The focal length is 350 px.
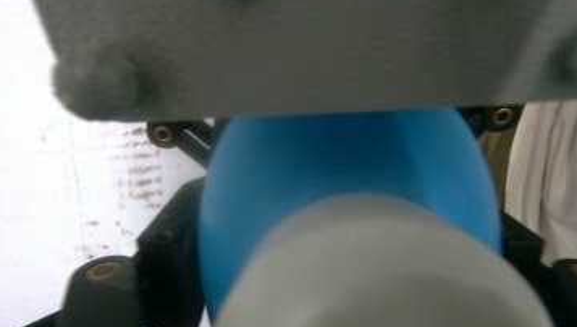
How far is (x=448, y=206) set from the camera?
76mm

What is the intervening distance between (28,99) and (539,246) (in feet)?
1.221

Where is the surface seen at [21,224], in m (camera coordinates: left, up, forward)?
(0.243, -0.055, 0.315)

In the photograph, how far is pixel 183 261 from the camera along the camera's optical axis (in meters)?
0.086

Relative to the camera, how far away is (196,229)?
0.093m

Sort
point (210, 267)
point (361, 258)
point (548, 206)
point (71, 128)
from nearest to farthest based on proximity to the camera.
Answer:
point (361, 258) < point (210, 267) < point (71, 128) < point (548, 206)

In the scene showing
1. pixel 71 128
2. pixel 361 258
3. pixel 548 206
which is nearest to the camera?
pixel 361 258

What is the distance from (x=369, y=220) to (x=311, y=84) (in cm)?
3.6

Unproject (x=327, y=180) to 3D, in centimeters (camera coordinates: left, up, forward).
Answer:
(-0.8, -0.4, 7.3)

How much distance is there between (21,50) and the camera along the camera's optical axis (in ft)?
0.995

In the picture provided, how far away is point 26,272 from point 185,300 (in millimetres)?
325

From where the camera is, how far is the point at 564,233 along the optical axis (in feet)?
1.065

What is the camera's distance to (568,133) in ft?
1.082

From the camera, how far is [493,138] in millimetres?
393

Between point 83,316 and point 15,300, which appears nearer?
point 83,316

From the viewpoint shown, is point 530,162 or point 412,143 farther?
point 530,162

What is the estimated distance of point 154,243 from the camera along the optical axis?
0.085m

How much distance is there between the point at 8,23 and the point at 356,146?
35.9cm

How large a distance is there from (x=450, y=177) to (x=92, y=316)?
0.080 meters

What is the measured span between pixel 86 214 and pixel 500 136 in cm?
42.9

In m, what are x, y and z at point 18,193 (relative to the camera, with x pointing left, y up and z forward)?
(0.244, -0.027, 0.313)

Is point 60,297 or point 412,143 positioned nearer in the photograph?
point 412,143

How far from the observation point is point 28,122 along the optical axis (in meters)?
0.308
